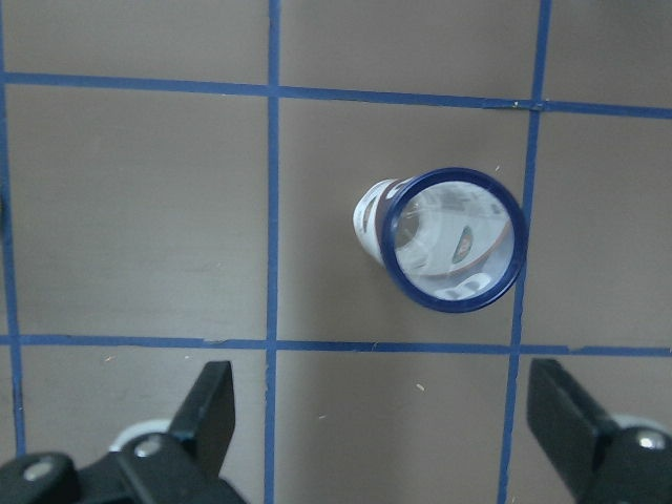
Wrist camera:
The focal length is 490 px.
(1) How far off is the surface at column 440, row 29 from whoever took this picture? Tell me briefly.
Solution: Maybe 17.6 inches.
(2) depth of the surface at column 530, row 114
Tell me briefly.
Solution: Roughly 18.2 inches.
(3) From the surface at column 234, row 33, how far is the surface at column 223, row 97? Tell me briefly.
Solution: 2.2 inches or so.
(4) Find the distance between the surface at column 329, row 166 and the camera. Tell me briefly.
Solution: 18.0 inches or so.
